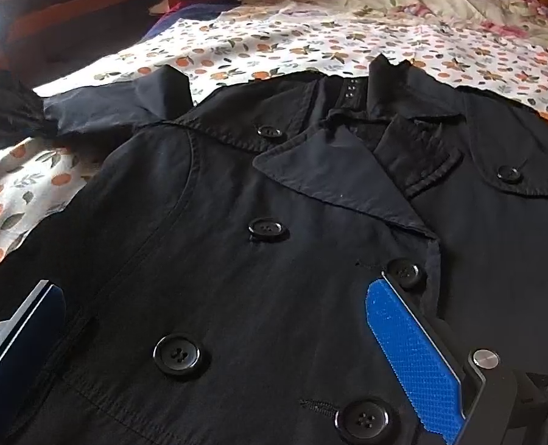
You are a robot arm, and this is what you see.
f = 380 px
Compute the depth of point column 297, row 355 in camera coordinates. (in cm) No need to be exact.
17 cm
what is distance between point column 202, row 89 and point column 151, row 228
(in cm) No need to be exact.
31 cm
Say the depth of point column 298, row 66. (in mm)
548 mm
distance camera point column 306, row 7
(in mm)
1092 mm
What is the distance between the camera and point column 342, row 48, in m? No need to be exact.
0.64 m
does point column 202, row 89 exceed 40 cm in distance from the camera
Yes
